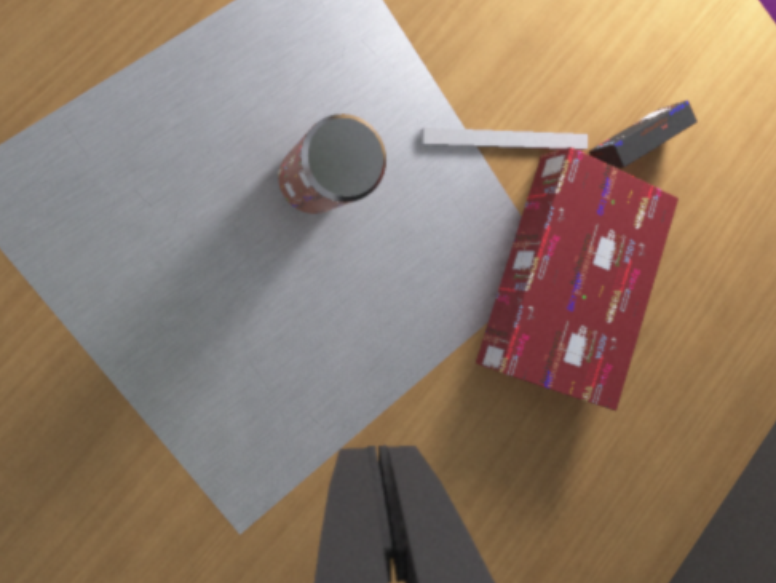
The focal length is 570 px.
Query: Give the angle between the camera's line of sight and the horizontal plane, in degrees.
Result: 70
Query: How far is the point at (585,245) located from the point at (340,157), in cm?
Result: 28
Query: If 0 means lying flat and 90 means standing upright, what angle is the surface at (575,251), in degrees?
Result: 0
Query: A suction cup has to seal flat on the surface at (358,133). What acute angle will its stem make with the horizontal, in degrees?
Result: 89
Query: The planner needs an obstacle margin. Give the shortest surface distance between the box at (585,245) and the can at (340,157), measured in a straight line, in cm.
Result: 19
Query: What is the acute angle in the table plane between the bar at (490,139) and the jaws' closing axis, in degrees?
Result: 1
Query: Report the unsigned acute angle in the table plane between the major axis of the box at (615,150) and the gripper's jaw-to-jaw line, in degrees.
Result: 27
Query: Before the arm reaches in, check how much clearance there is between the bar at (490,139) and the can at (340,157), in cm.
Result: 8
